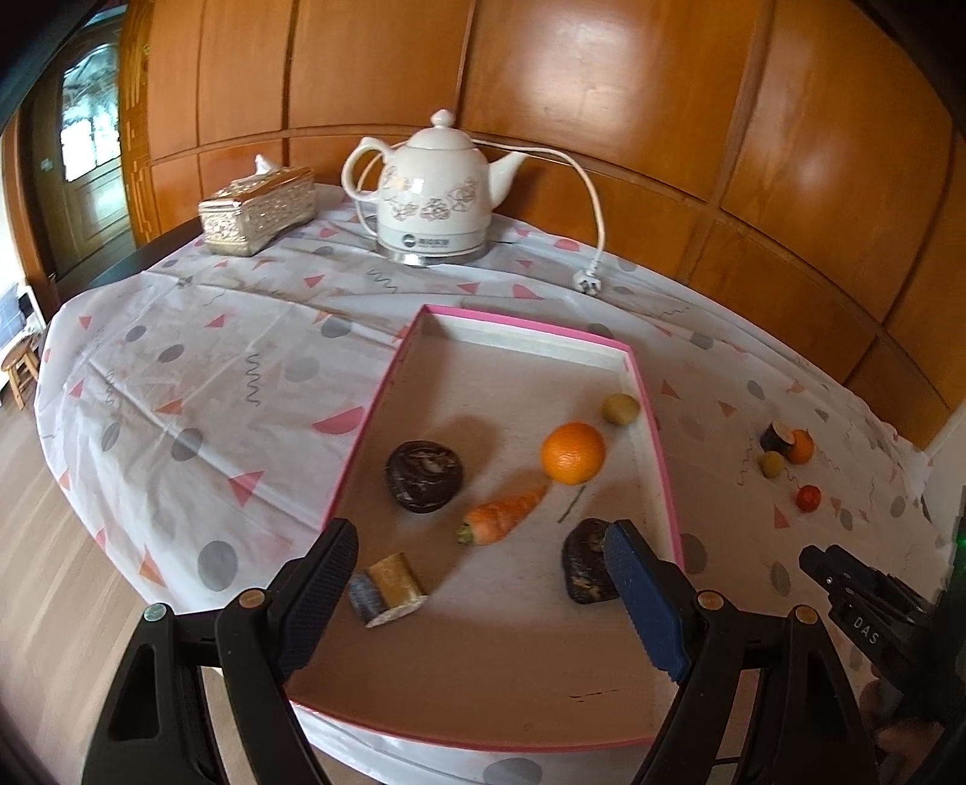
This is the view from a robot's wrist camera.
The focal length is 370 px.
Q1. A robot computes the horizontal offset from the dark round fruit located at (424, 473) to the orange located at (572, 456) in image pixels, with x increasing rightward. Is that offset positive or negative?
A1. Positive.

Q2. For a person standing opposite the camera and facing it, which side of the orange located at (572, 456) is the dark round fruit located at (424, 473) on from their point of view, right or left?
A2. Right.

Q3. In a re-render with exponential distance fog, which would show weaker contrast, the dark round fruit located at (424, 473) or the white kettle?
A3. The white kettle.

